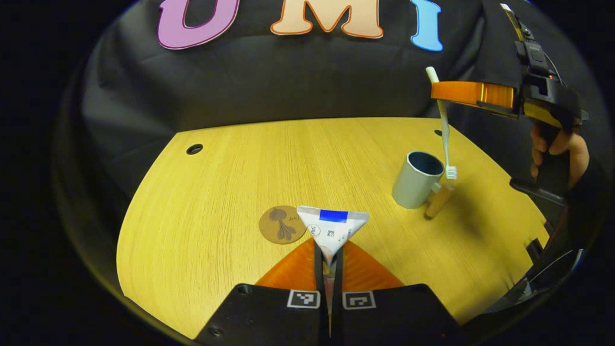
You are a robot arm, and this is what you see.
**Question:** What is the distance between the pale grey cup at <417, 180> and the white toothpaste tube at <332, 228>, measured point to point in centimeters?
**Answer:** 21.7 cm.

**Question:** What is the distance between the point at <356, 54> and the point at <470, 150>, measured point to point in centimeters?
**Answer:** 55.7 cm.

**Question:** What is the distance between the point at <432, 190> and the point at <417, 174>, measured point to point in centimeters?
**Answer:** 5.3 cm.

**Question:** What is the distance between the point at <230, 203> and the point at <400, 231>, measured point to point in centimeters?
**Answer:** 31.1 cm.

**Question:** Depth estimate for the white toothpaste tube at <332, 228>, please. (in centimeters)
**Answer:** 12.3 cm.

**Question:** Estimate depth: the pale grey cup at <417, 180>. (in centimeters)
**Answer:** 26.7 cm.

